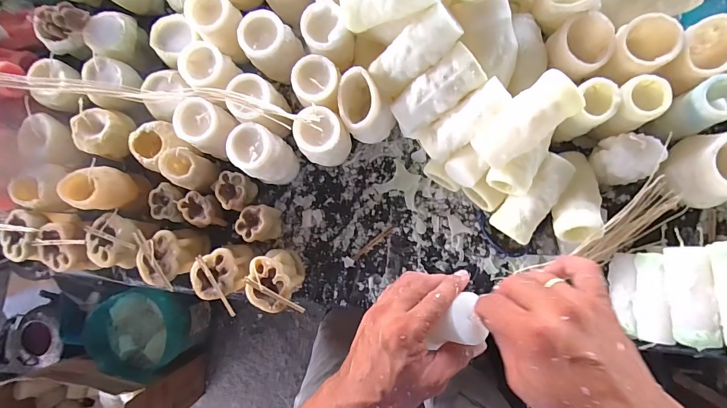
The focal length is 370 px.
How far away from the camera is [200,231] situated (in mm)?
559

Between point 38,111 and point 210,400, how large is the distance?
40.21 inches

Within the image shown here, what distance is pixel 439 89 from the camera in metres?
0.437

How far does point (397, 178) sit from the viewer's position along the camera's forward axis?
0.545m

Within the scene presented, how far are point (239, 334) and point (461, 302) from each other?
1.096m

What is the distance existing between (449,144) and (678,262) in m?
0.281

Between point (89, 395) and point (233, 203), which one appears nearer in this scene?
point (233, 203)

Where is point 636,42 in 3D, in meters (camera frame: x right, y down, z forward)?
(0.337, -0.200, 0.457)

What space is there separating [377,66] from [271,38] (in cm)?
14.3

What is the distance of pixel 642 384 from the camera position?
0.753ft

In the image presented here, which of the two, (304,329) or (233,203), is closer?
(233,203)

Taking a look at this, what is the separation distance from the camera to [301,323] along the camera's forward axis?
1.210m

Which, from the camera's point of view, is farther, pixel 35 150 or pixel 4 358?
pixel 4 358

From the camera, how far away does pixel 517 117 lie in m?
0.395

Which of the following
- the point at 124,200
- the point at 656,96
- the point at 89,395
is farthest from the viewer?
the point at 89,395

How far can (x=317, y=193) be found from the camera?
0.562 meters

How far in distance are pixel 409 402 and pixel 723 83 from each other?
18.44 inches

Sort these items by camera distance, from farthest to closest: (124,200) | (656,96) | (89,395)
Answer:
1. (89,395)
2. (124,200)
3. (656,96)

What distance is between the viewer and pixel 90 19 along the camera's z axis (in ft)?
1.776

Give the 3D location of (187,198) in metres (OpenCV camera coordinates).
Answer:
(-0.244, -0.008, 0.516)

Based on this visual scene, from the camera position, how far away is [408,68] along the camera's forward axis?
0.443m

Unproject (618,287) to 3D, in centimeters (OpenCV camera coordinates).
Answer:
(32.4, 10.6, 47.1)

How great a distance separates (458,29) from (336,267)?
0.347m
